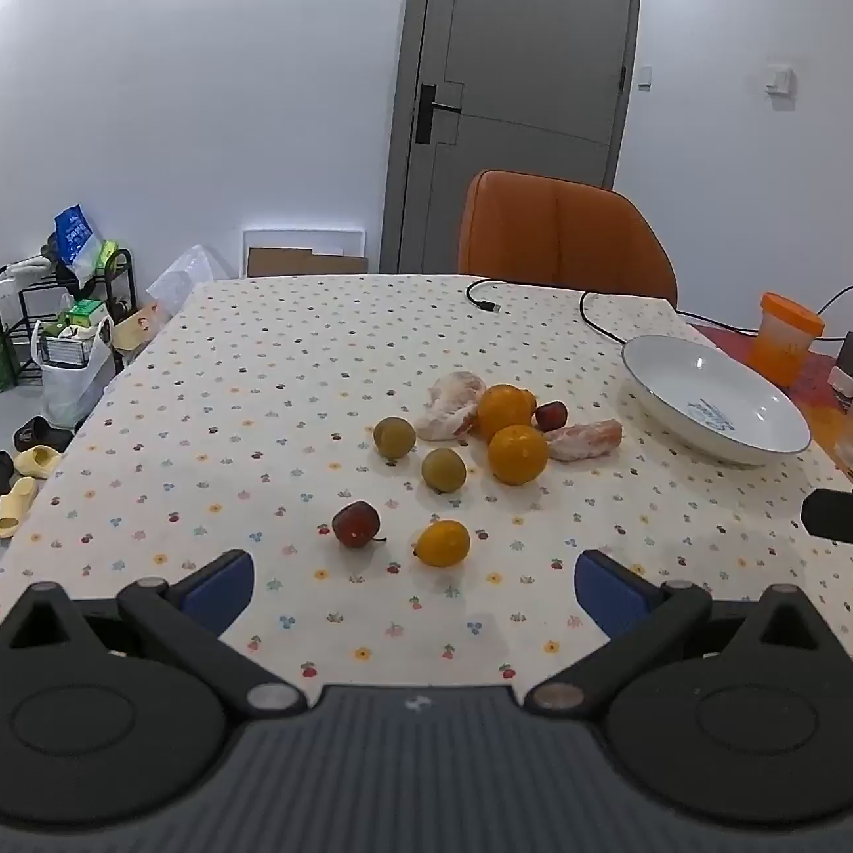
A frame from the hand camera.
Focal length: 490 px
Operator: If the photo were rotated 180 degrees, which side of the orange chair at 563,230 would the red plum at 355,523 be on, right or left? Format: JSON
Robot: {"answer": "right"}
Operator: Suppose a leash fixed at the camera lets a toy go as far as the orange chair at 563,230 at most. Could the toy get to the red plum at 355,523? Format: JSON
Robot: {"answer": "yes"}
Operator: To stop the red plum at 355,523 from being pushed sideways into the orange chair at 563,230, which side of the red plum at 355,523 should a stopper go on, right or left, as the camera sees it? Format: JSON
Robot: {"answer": "right"}
